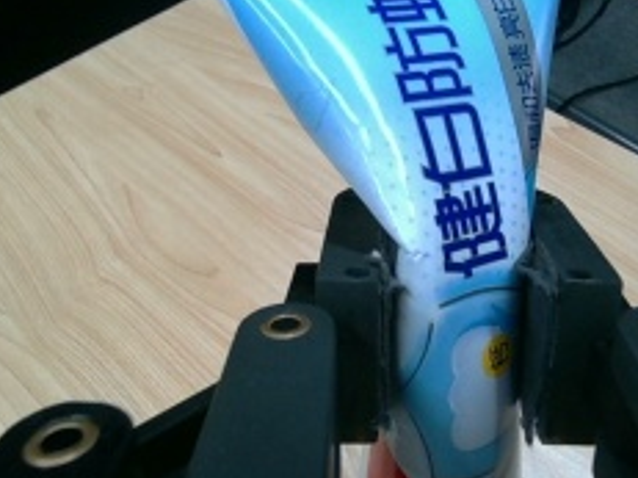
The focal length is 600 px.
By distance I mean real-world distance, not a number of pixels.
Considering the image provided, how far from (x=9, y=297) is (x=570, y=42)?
4.636ft

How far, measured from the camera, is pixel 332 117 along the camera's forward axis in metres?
0.084

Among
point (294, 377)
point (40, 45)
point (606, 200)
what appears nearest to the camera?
point (294, 377)

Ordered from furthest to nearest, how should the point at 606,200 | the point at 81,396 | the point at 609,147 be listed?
the point at 609,147 > the point at 606,200 > the point at 81,396

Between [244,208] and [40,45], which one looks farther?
[40,45]

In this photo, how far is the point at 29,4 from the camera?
0.651 metres

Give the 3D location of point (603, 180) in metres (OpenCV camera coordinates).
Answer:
(0.174, -0.035, 0.348)

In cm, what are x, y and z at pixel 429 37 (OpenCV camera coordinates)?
(1.6, -2.9, 8.3)

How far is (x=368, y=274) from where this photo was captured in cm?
8.0

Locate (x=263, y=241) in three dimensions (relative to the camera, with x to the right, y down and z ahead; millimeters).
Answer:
(-31, 1, 355)

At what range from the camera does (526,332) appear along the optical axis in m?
0.085

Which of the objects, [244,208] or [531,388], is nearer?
[531,388]

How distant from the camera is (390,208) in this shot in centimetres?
8.2

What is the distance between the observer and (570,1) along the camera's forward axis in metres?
1.447

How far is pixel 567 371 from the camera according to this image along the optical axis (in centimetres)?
7.7

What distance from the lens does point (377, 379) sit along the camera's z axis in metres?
0.082

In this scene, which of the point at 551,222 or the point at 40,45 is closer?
the point at 551,222

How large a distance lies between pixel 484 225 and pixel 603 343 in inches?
0.87

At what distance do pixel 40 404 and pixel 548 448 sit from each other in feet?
0.794

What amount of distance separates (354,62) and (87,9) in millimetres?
719

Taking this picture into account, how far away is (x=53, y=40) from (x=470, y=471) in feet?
2.387

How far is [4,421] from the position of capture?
0.310m
